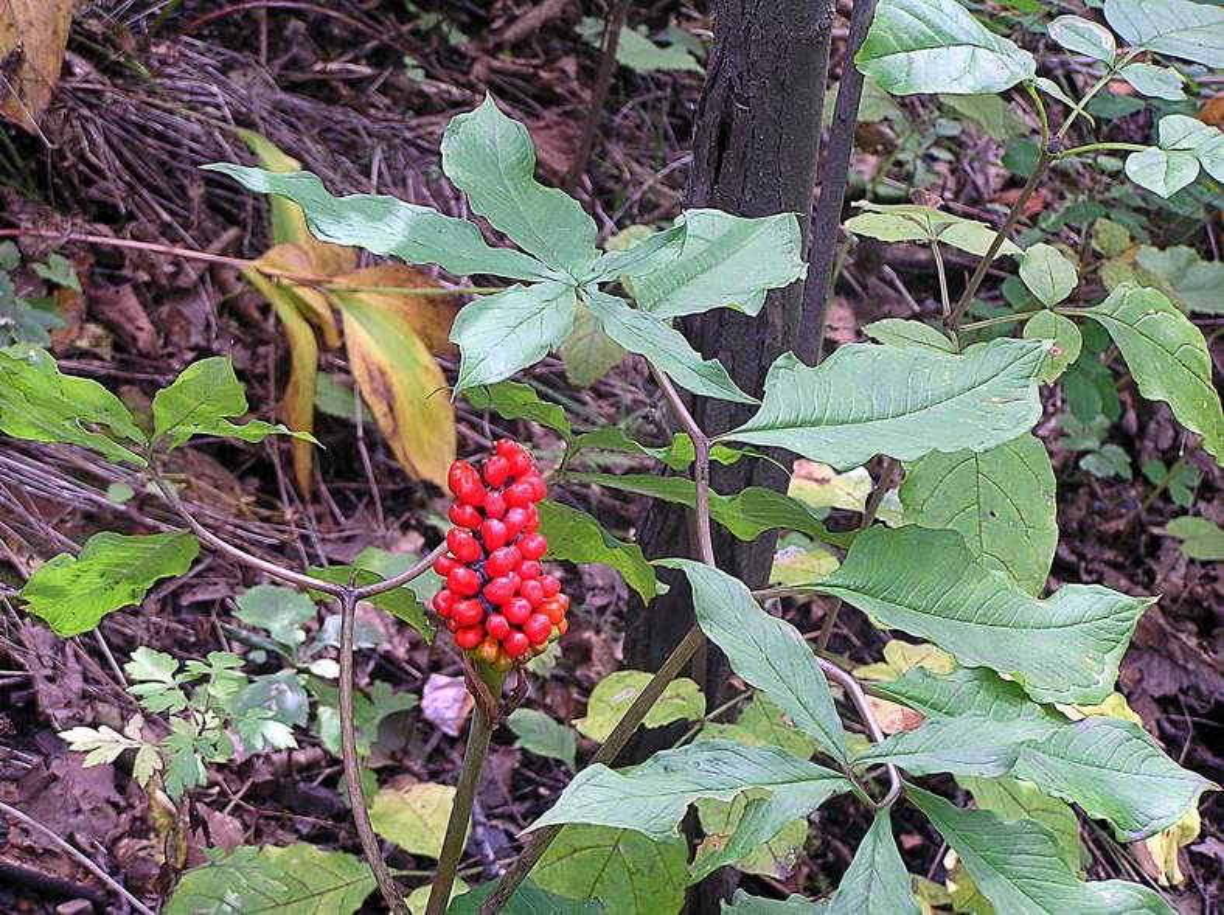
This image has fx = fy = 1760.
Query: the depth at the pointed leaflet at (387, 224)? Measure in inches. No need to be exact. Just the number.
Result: 18
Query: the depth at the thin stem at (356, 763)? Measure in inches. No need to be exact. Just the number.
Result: 19
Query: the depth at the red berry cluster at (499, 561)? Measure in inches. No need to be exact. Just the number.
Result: 18
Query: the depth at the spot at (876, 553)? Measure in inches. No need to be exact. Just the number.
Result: 19
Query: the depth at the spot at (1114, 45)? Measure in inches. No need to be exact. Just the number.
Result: 22
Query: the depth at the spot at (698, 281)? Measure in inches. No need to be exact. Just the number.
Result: 20
